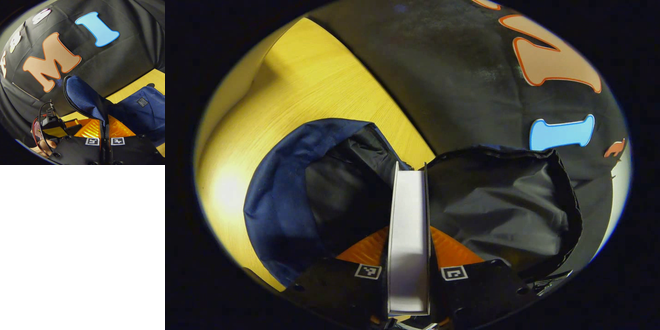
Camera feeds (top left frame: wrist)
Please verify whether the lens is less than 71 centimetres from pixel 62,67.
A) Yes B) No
A) Yes
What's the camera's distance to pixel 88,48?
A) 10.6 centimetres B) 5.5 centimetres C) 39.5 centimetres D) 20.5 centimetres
C) 39.5 centimetres
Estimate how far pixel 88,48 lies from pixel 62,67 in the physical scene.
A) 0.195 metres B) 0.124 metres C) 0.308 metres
A) 0.195 metres
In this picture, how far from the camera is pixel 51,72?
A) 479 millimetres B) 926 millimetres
A) 479 millimetres
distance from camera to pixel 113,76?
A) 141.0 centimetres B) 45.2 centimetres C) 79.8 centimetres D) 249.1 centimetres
B) 45.2 centimetres
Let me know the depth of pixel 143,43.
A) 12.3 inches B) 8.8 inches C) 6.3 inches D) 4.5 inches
A) 12.3 inches
